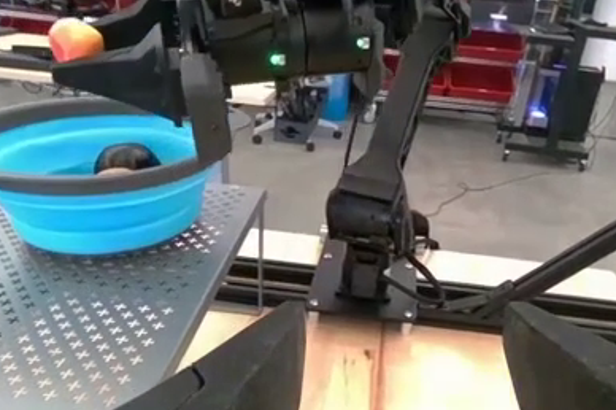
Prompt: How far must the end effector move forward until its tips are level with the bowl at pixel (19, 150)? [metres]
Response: 0.316

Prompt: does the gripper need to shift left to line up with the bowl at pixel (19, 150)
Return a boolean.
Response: true

